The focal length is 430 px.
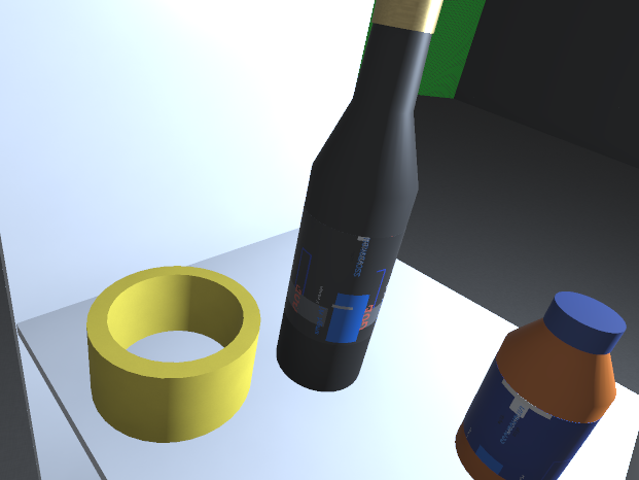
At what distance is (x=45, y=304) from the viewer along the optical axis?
11.20 inches

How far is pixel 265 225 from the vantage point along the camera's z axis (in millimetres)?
426

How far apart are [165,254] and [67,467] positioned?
0.693 ft

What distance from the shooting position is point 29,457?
1.633 ft

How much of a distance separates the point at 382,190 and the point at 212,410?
14.7 centimetres

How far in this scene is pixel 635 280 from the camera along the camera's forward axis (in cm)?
125.0

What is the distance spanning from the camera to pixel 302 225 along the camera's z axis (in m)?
0.249

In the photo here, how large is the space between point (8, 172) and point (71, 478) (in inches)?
11.75

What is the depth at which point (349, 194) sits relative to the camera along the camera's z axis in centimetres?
21.6

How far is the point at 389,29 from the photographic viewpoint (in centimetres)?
19.4

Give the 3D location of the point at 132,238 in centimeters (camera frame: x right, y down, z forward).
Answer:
(-14.0, -0.1, 31.3)

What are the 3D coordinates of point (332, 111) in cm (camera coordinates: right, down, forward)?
(1.3, -12.8, 42.3)

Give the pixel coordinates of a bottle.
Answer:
[358,200]

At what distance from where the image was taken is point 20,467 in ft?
1.598
